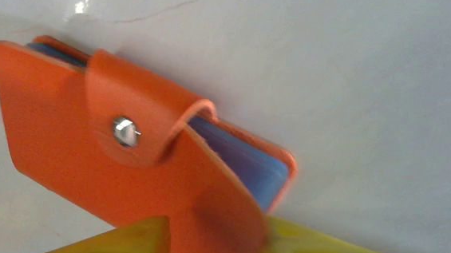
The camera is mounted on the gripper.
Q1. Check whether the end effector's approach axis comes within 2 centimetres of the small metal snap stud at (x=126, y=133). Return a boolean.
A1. False

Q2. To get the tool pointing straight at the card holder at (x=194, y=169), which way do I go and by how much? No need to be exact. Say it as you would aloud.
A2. Zero centimetres to the left, two centimetres up

